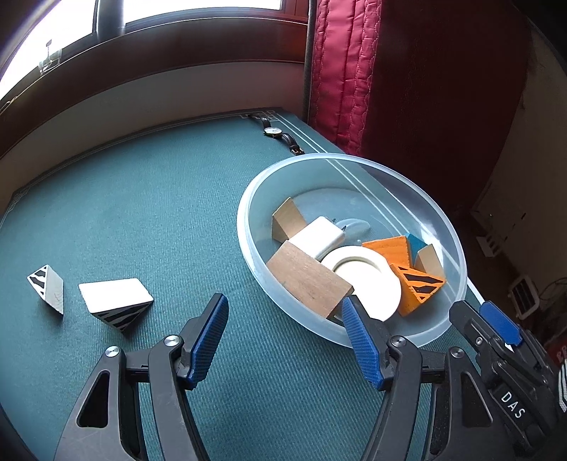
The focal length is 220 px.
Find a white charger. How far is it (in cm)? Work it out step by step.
Pixel: (321, 236)
Endpoints: (307, 225), (329, 252)
Apparent size = sqrt((329 - 307)^2 + (252 - 225)^2) = 35 px
Physical size: about 3.0 cm
Depth = focal length * physical size / apparent size = 220 * 3.0 / 35 = 18.9 cm
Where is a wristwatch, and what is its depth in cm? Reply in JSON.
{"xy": [278, 134], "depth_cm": 34.1}
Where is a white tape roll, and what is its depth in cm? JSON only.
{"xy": [369, 279], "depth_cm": 15.9}
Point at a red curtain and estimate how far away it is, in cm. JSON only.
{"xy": [340, 71], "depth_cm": 28.7}
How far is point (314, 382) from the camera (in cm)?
12.5
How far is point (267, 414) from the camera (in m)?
0.11
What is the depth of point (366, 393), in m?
0.12
